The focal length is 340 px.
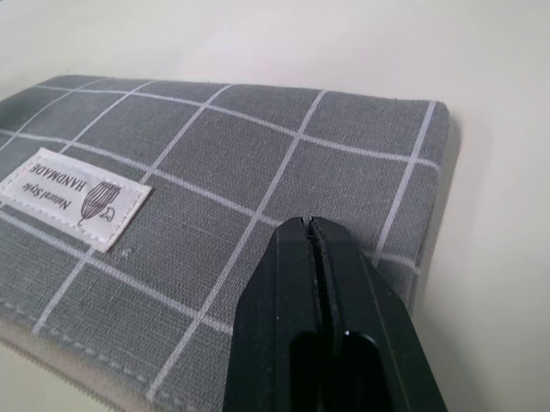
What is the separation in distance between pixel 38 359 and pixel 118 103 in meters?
0.105

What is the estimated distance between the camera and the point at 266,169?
115 millimetres

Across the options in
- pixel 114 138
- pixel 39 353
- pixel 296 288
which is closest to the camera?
pixel 296 288

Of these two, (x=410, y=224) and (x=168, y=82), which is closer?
(x=410, y=224)

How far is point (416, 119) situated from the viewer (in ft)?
0.380

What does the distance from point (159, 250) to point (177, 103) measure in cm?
6.8

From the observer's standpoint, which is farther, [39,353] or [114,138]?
[114,138]

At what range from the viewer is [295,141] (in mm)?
120

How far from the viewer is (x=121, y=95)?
0.509ft

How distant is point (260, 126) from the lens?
0.126m

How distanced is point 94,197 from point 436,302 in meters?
0.112

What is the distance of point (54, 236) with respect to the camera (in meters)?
0.110

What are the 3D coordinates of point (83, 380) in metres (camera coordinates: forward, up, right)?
(0.089, -0.046, -0.050)

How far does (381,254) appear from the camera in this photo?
9.1 cm

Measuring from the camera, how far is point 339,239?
0.083 meters

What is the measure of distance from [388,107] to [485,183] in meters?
0.041

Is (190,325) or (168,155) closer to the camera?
(190,325)

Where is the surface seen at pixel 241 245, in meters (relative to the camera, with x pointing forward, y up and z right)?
(0.101, -0.012, -0.009)

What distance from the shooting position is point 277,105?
0.430 feet

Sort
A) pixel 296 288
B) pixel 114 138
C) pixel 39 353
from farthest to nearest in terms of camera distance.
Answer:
1. pixel 114 138
2. pixel 39 353
3. pixel 296 288

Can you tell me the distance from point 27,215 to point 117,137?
42mm

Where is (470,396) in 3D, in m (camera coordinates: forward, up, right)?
(0.075, -0.043, 0.045)

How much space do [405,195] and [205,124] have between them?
0.076 meters
